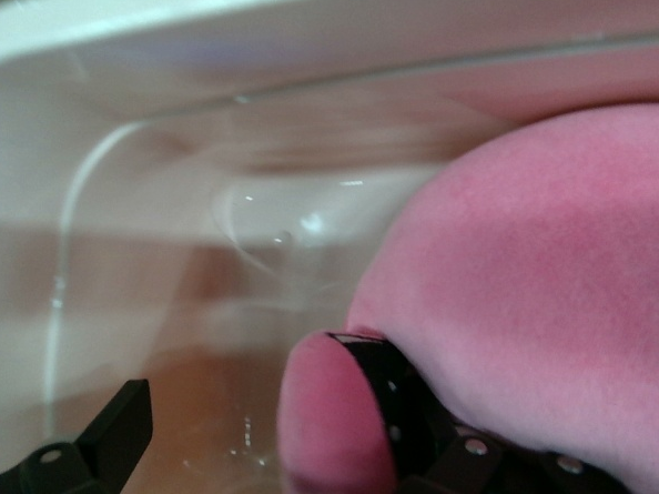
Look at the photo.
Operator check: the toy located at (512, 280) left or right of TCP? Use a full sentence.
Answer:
The side of the gripper that the toy located at (512, 280) is on is the right.
